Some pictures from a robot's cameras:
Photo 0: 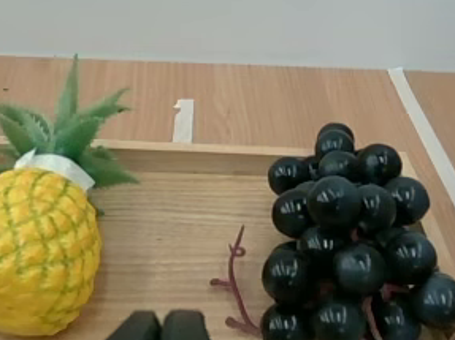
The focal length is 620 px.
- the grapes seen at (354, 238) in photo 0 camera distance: 241 millimetres
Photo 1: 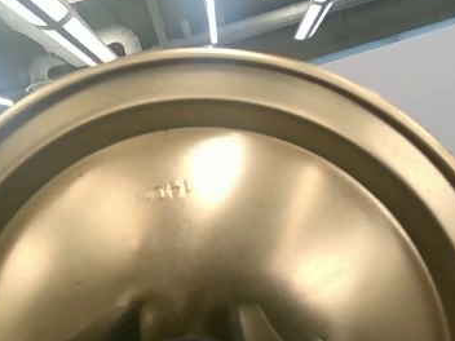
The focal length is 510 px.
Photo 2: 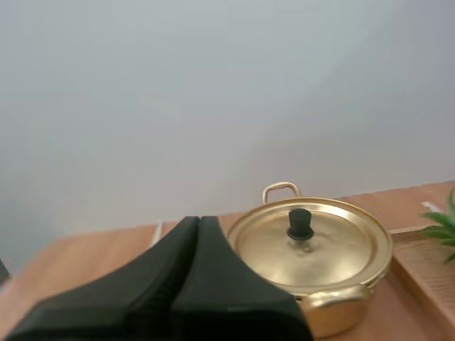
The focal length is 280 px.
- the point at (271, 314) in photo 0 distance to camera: 238 millimetres
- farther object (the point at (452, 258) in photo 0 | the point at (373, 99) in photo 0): The point at (373, 99) in photo 0
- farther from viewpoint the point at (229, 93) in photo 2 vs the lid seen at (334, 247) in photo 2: The point at (229, 93) in photo 2
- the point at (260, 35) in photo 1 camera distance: 5139 millimetres
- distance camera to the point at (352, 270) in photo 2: 245 millimetres
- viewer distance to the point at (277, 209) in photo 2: 363 millimetres
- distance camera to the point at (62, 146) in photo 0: 283 millimetres
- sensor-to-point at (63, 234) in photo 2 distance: 526 millimetres
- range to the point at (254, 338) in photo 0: 262 millimetres
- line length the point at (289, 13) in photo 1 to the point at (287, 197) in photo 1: 5154 millimetres
